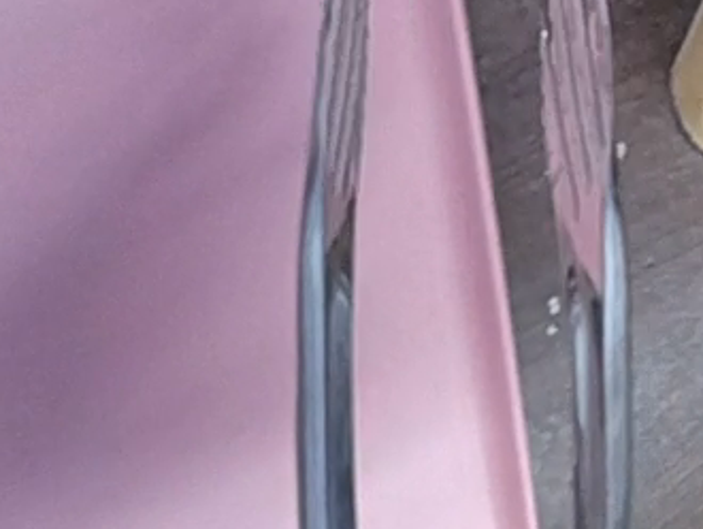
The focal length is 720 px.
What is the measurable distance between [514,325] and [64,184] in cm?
13.3

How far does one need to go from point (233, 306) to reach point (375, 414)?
0.049 metres

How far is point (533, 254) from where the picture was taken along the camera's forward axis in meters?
0.197

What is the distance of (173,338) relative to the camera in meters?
0.190

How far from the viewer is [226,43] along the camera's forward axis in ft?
0.633

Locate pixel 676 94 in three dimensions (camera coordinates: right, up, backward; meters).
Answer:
(0.097, 0.053, -0.198)

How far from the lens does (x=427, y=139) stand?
19.4 cm

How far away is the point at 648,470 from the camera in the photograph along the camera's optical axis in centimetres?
19.7

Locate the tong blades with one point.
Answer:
(333, 218)

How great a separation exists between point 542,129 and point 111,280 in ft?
0.418

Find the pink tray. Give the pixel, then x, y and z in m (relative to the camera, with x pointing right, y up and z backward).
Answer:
(82,323), at (-0.075, -0.015, -0.190)

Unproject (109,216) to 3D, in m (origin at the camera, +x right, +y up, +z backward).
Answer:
(-0.067, 0.014, -0.191)

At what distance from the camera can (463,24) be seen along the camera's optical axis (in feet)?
0.599

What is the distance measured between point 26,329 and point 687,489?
20.3cm

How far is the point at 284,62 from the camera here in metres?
0.193

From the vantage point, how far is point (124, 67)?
0.192m
